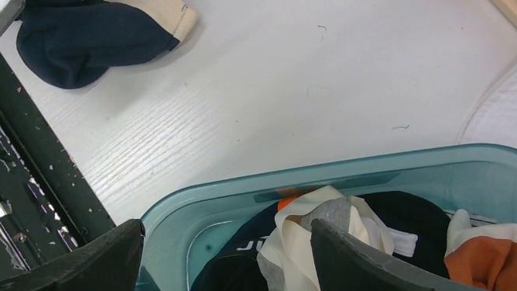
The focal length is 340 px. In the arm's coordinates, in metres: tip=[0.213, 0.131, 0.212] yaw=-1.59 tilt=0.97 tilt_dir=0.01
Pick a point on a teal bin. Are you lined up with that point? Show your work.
Teal bin: at (489, 180)
Spot straight below the gripper: (238, 219)
Offset right in the image ≈ 0.211 m
Offset up in the image ≈ 0.032 m
Image right, in the arm's axes = (cos(yaw), sin(yaw)) = (cos(-1.59), sin(-1.59)) = (-0.019, -1.000)
Image up, in the arm's axes = (-sin(yaw), cos(yaw)) = (1.000, -0.019)
Move = offset right * image right + offset up * image up = 0.211 * (-0.019, -1.000) + 0.032 * (1.000, -0.019) = (0.028, -0.212) m
Goal = tip + move = (0.213, 0.131) + (0.028, -0.212) = (0.241, -0.081) m
Distance to move = sqrt(0.028^2 + (-0.212)^2) = 0.214 m
Lined up (within 0.02 m)? 0.214 >= 0.02, so no
